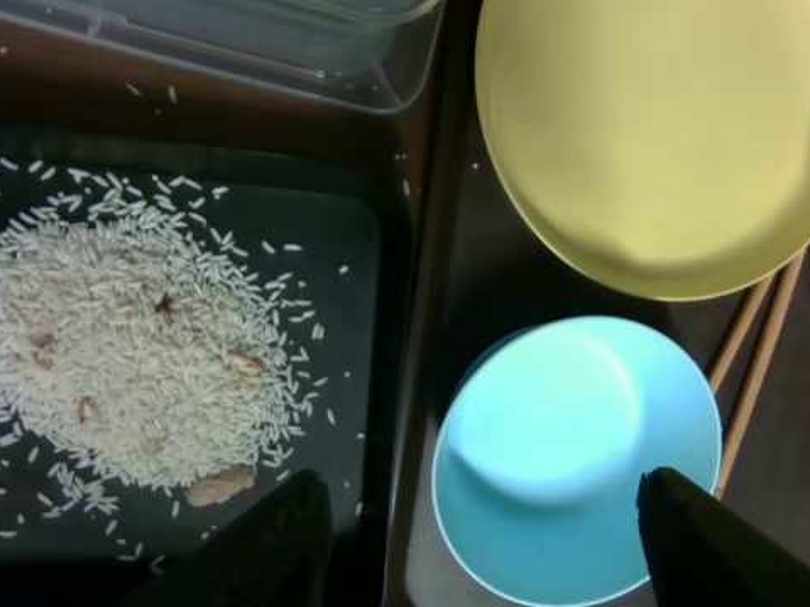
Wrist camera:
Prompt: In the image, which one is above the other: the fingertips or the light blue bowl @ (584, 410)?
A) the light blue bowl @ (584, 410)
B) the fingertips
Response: A

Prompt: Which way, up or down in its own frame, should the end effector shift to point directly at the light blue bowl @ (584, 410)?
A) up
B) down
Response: B

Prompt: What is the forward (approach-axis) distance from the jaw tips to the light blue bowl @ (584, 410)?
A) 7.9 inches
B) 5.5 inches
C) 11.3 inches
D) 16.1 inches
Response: B

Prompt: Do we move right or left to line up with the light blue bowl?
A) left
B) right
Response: B

